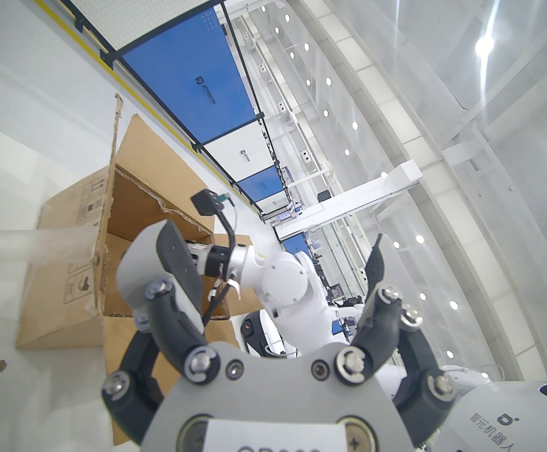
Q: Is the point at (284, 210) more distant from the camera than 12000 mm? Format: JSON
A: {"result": false}
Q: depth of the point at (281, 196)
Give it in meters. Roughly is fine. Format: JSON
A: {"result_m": 6.16}
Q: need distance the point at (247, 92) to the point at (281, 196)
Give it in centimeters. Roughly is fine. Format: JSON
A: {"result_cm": 375}
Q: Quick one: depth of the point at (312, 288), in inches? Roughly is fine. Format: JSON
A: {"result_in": 14}
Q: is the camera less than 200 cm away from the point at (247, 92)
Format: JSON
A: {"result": false}
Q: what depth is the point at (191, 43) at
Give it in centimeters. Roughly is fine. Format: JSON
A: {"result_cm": 181}
